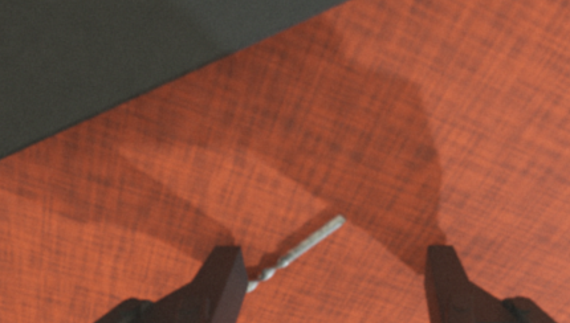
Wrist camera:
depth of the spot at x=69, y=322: 16.6 centimeters.
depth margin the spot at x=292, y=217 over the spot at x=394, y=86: 2.7 centimeters.
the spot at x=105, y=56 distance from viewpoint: 7.0 centimeters.
